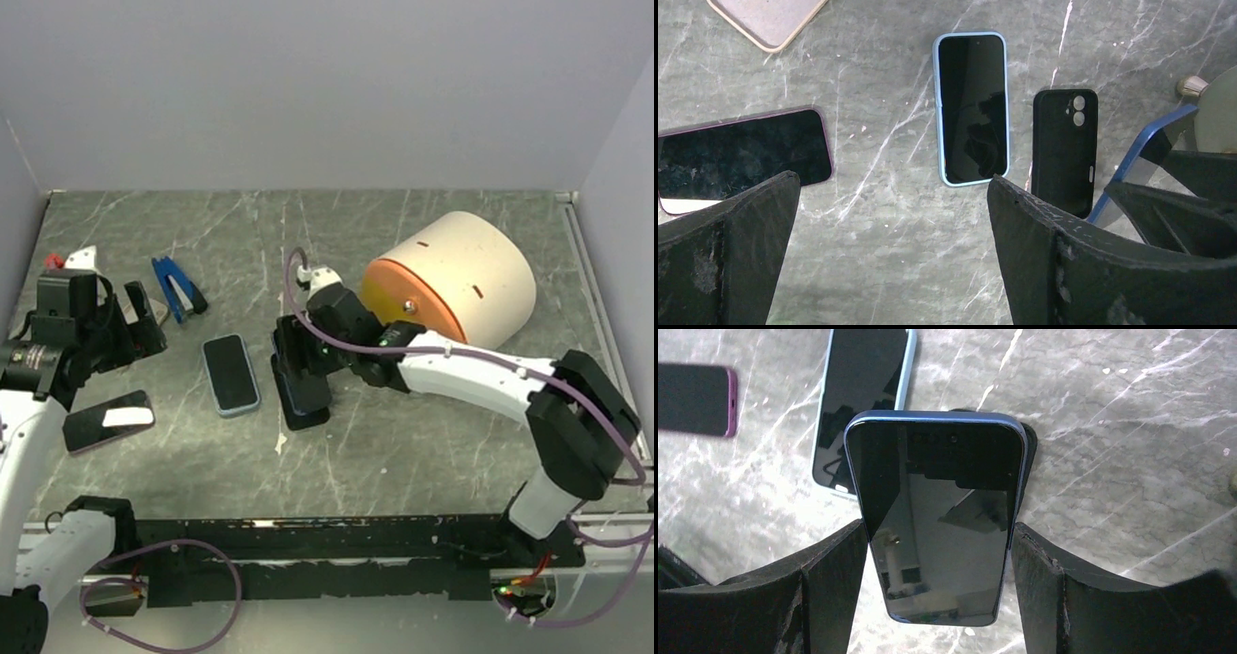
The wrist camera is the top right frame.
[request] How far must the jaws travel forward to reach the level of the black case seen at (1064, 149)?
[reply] 15.5 centimeters in the pointing direction.
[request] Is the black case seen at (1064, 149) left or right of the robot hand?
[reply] I'd say right.
